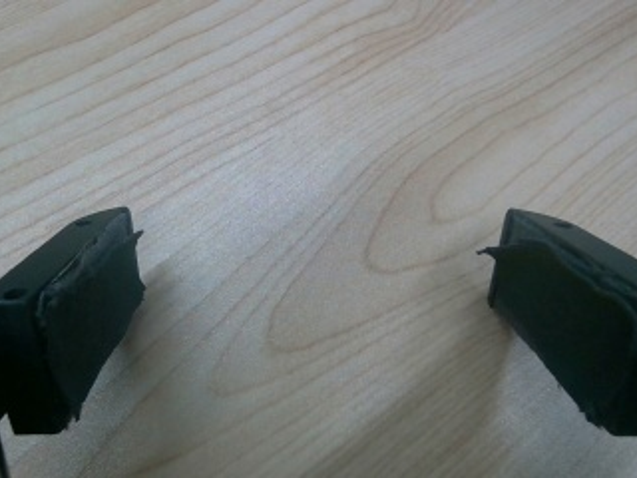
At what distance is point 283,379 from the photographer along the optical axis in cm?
9.3

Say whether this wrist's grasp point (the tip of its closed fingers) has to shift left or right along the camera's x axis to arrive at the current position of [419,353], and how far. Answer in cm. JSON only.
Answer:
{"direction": "right", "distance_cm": 2.2}

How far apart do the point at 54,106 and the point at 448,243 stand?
4.55 inches

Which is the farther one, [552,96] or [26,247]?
[552,96]

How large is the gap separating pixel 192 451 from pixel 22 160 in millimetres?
88

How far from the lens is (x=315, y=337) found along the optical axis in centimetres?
9.8

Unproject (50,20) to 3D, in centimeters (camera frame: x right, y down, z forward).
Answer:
(-8.7, -7.1, 13.2)

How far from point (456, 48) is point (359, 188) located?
0.201ft

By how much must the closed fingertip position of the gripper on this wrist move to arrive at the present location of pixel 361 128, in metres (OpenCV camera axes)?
(0.011, -0.033, 0.011)

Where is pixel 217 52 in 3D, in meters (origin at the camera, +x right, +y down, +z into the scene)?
(-0.031, -0.057, 0.131)

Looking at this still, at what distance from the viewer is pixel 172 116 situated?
120 mm

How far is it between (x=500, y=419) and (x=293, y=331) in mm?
47

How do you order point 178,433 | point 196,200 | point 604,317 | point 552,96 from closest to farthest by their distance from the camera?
point 604,317, point 178,433, point 196,200, point 552,96

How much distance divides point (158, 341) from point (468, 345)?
7.0 cm

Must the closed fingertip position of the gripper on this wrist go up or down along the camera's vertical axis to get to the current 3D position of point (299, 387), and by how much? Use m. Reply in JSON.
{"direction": "down", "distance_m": 0.030}

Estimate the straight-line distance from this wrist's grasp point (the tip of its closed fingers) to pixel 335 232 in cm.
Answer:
0.6

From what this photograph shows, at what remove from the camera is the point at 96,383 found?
90mm

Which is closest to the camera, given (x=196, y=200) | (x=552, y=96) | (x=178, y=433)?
(x=178, y=433)

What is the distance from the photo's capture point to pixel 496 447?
0.092 m

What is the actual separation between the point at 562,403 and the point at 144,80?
0.136 metres

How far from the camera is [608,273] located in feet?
0.223

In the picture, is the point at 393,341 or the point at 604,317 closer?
the point at 604,317

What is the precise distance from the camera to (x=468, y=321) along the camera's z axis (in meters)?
0.102

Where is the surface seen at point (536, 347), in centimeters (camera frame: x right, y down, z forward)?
(3.9, 2.0, 8.1)

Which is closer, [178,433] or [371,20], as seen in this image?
[178,433]

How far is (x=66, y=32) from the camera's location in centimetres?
13.0

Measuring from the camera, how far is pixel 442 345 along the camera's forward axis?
99mm
